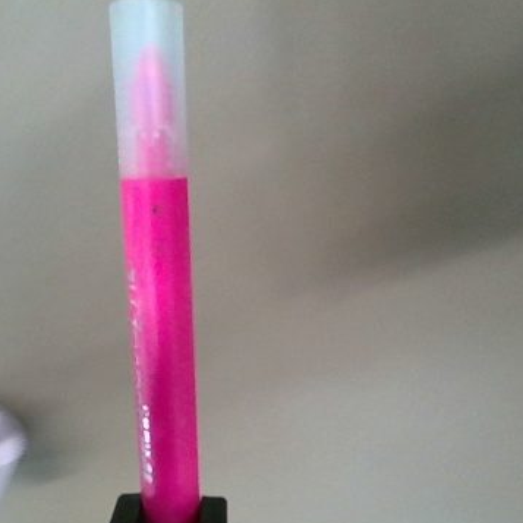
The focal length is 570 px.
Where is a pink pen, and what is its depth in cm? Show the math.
Location: (158, 323)
Edges: (126, 277), (191, 274)
Size in pixels = √((191 - 126)² + (277 - 274)²) = 65 px
Actual size ≈ 1.5 cm
Depth = focal length × actual size / size in pixels = 570 × 1.5 / 65 = 13.2 cm
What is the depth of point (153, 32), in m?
0.12
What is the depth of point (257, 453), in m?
0.37
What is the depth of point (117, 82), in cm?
12.1
